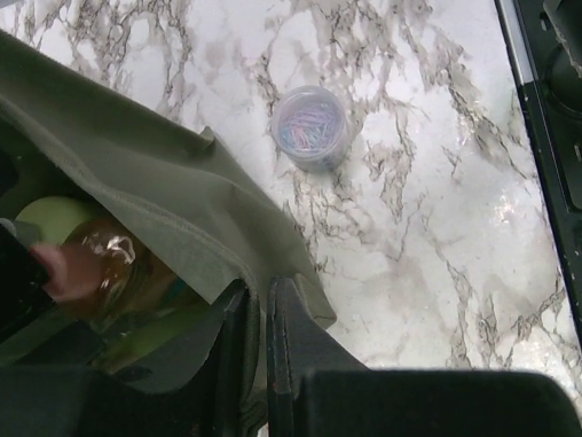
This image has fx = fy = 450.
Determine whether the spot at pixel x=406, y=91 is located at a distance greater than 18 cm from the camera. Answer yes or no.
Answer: yes
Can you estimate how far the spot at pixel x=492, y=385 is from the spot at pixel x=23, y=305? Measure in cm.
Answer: About 20.4 cm.
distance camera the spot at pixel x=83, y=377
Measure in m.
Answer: Looks like 0.032 m.
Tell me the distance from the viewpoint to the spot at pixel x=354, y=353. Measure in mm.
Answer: I'd say 378 mm.
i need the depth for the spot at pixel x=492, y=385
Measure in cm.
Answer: Estimated at 3.3 cm.
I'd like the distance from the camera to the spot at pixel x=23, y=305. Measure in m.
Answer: It's roughly 0.188 m from the lens.
